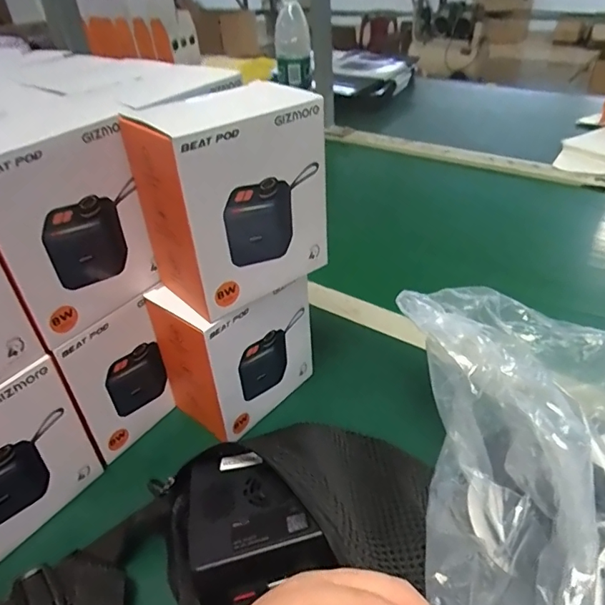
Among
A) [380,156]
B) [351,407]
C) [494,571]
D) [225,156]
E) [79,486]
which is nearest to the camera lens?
[494,571]

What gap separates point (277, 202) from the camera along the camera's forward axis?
0.29 metres

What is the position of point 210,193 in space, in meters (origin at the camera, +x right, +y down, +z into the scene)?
(-0.048, -0.057, 0.253)

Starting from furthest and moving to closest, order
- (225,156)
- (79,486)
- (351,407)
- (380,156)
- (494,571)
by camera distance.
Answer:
(380,156) > (351,407) > (79,486) > (225,156) > (494,571)

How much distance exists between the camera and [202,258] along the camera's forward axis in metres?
0.27

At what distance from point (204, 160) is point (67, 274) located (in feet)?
0.34

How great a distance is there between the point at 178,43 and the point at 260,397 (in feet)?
4.10

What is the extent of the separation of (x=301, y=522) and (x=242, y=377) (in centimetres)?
12.2

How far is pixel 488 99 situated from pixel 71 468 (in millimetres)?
1150

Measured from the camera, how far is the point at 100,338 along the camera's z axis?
12.08 inches

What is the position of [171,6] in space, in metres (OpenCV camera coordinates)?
(-0.366, -0.832, 1.361)

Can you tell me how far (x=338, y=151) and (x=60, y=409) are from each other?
0.65 metres

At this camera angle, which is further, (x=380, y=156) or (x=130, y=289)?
(x=380, y=156)

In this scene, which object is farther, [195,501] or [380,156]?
[380,156]

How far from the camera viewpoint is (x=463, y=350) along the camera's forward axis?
0.939ft

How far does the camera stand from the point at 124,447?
0.36 m

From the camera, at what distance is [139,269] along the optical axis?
1.036 ft

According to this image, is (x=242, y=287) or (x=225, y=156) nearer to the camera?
(x=225, y=156)

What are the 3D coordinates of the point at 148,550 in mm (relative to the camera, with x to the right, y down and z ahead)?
(-95, 153, 299)

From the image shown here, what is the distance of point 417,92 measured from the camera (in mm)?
1170

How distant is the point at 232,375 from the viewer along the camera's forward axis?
32.7 centimetres

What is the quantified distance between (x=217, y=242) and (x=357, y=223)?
0.69 meters

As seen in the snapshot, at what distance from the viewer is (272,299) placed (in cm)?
32.9
